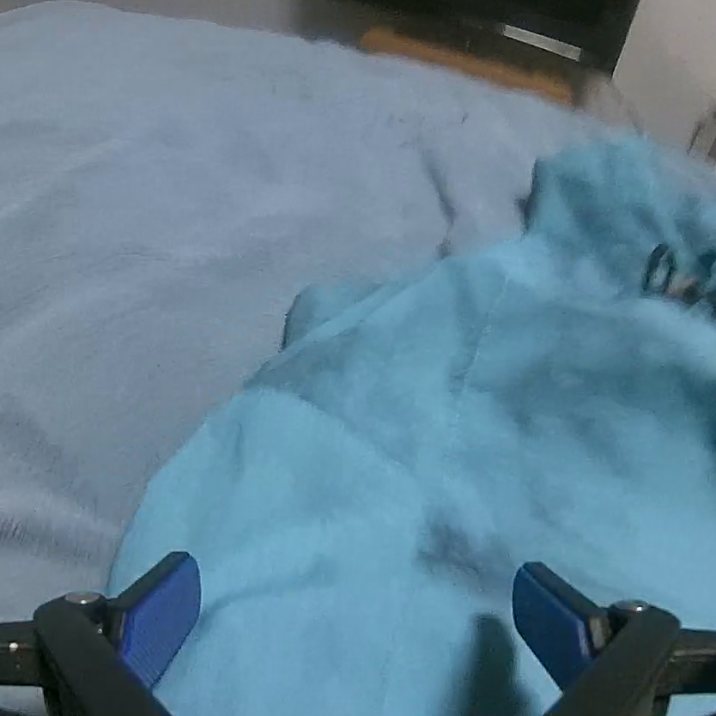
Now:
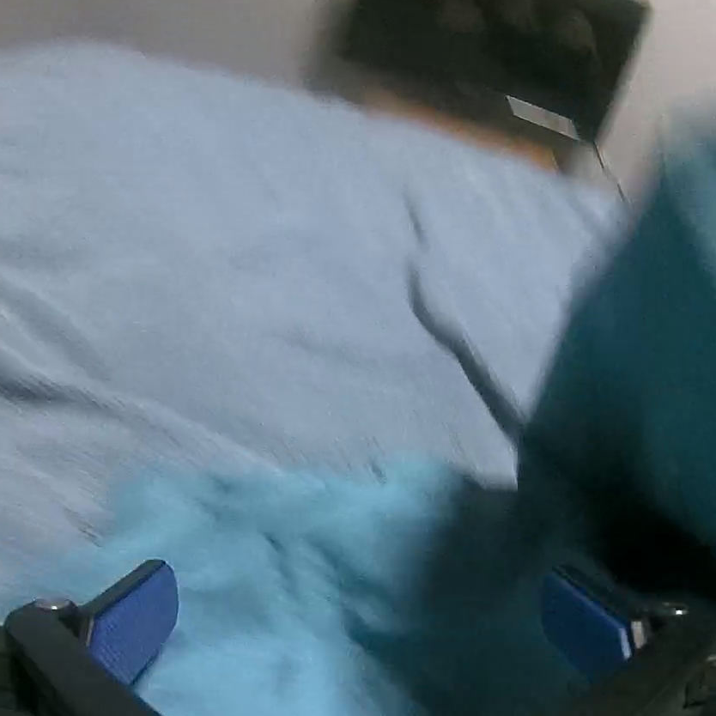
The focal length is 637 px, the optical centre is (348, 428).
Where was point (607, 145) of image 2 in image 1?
[620, 73]
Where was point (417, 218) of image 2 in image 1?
[447, 179]
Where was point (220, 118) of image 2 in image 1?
[207, 74]
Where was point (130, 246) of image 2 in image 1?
[111, 254]
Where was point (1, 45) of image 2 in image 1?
out of view
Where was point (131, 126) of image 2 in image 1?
[106, 95]
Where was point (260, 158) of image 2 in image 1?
[258, 119]
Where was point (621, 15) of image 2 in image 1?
out of view
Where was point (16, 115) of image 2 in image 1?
out of view
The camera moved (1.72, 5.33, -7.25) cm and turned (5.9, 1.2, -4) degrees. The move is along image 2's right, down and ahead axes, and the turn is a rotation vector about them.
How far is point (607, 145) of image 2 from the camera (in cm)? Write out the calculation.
In image 1: (620, 73)
Lens distortion: too large to triangulate
Depth: about 163.3 cm
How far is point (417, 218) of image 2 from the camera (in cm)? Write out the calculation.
In image 1: (447, 179)
Lens distortion: too large to triangulate
Depth: about 58.1 cm
